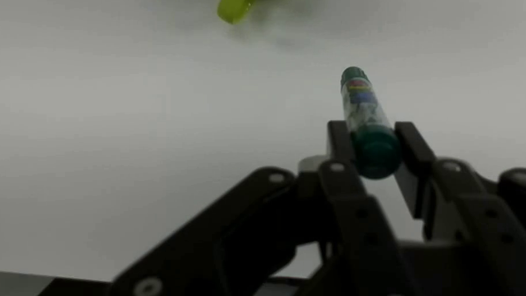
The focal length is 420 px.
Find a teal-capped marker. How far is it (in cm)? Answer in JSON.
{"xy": [375, 141], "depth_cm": 15.0}
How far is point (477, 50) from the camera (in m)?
0.425
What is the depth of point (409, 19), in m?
0.422
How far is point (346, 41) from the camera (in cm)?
42.9
